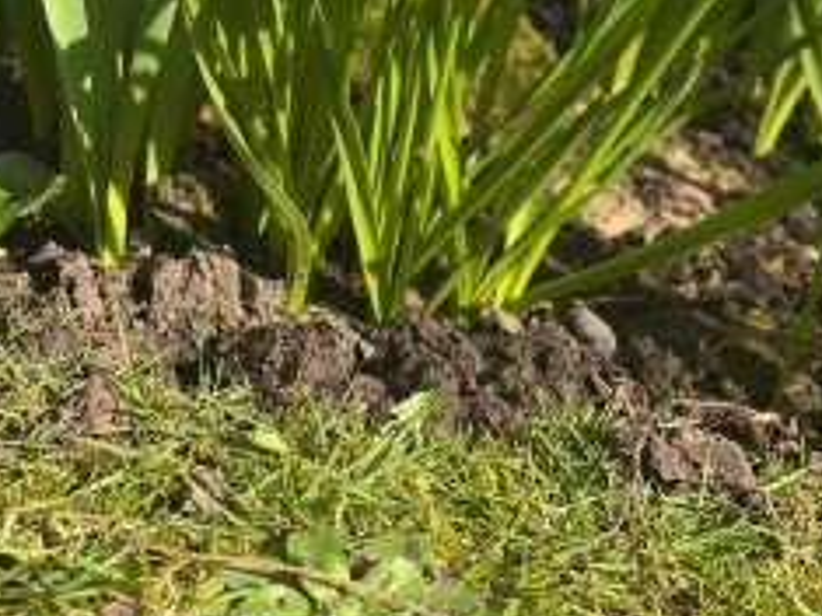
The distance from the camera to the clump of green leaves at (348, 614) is 80.9 cm.
